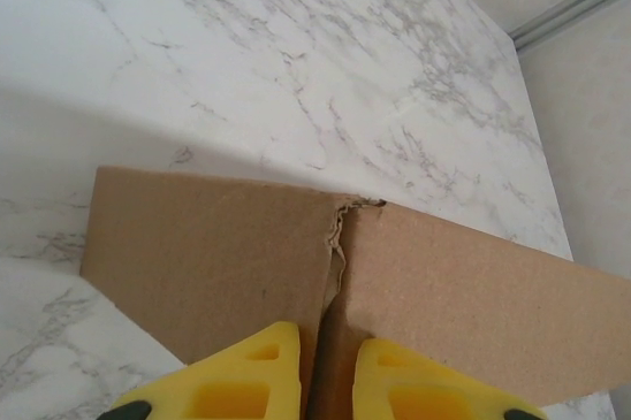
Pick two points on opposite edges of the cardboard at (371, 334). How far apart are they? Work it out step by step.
Real size ~ 24.1 cm
Opposite edges: (82, 270), (609, 387)
Size in pixels = sqrt((609 - 82)**2 + (387 - 270)**2) = 540 px
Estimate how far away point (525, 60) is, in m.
0.854
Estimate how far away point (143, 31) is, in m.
0.261
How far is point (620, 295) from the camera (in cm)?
20.1
